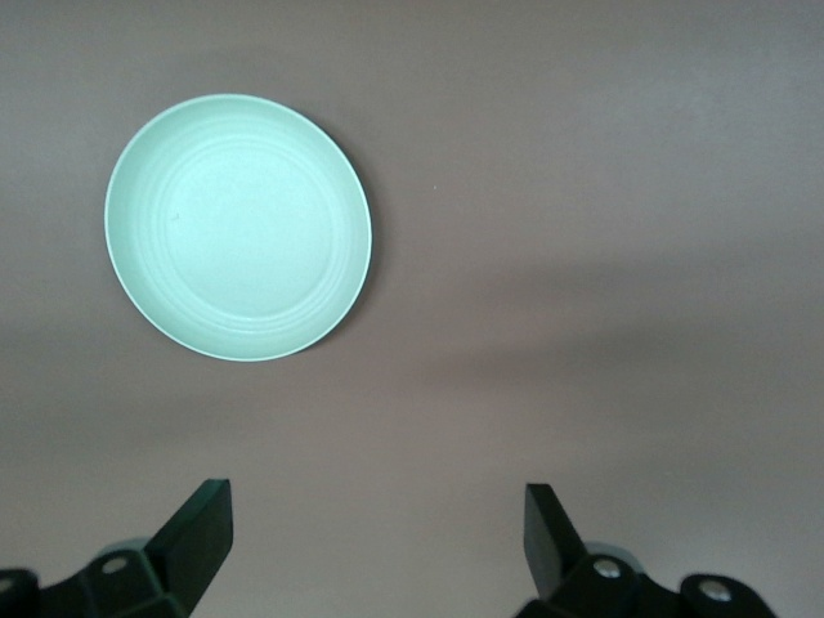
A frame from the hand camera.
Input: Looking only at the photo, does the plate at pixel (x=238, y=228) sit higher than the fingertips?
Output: yes
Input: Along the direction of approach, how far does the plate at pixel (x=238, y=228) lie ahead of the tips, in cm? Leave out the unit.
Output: 29.6
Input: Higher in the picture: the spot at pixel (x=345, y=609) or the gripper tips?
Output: the gripper tips
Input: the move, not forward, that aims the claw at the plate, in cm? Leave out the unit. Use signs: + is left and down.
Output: [14.4, -10.0]
